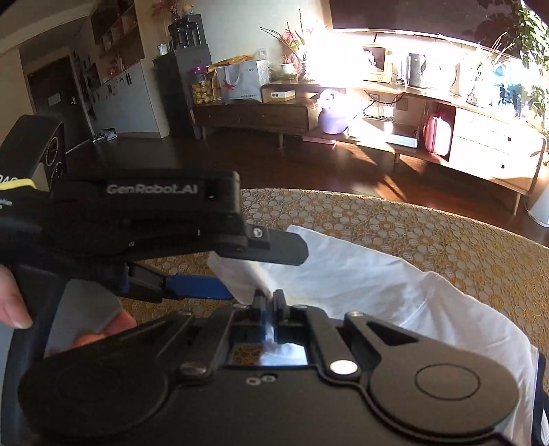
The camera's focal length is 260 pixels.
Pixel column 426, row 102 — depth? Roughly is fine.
117 centimetres
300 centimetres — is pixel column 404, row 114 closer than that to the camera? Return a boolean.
true
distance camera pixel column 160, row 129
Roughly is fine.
251 centimetres
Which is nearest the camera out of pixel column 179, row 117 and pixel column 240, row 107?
pixel column 240, row 107
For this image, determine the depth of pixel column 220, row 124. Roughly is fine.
190 centimetres
